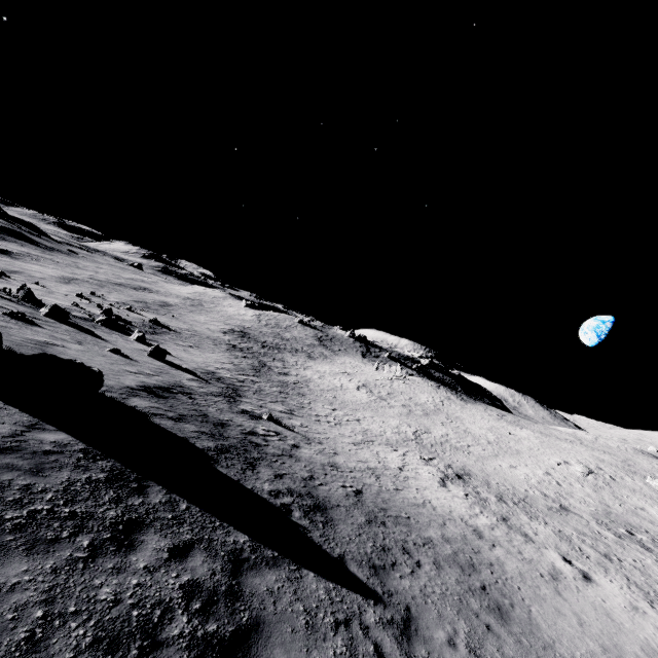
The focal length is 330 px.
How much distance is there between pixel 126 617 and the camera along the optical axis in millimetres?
4543

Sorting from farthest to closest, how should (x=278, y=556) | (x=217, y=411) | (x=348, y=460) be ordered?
1. (x=348, y=460)
2. (x=217, y=411)
3. (x=278, y=556)

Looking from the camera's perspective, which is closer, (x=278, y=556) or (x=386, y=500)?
(x=278, y=556)

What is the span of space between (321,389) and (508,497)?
28278 millimetres

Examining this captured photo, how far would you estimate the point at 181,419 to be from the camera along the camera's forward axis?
13.2m

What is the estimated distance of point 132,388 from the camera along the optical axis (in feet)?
47.9

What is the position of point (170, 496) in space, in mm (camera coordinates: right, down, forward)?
(-3702, 3894, 7668)

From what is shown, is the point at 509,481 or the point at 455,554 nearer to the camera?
the point at 455,554

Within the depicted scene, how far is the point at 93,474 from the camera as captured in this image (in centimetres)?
710

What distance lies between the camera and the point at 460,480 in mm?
23516

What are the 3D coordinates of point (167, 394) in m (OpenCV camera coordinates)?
(-7.99, 3.22, 16.23)

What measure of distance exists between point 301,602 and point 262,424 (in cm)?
1299

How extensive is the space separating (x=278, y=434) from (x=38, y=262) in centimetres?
8791

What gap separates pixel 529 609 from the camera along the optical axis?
10039 millimetres

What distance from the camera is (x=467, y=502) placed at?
19.0 metres

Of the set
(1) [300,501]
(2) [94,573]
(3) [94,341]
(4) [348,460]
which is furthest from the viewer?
(3) [94,341]

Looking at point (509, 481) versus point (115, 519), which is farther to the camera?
point (509, 481)

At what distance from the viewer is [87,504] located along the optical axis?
619 centimetres

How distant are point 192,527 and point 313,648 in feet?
10.5

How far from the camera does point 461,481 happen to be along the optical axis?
76.5 feet

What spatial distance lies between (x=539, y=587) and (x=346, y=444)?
13.4 meters

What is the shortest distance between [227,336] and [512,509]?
2236 inches

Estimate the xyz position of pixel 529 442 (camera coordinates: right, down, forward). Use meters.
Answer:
(23.92, 13.52, 39.16)
